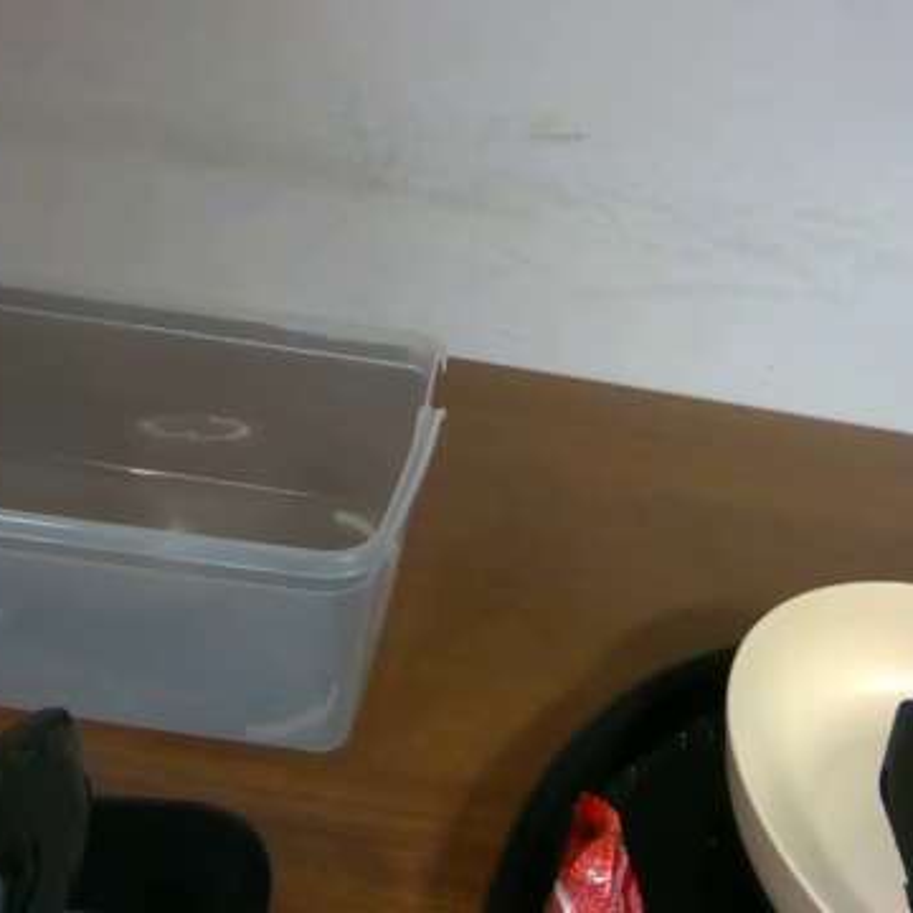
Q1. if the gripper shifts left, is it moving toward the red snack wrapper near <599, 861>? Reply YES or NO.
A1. NO.

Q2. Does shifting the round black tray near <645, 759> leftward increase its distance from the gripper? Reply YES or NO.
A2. NO.

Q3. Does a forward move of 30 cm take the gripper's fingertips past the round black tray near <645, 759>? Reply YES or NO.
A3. YES.

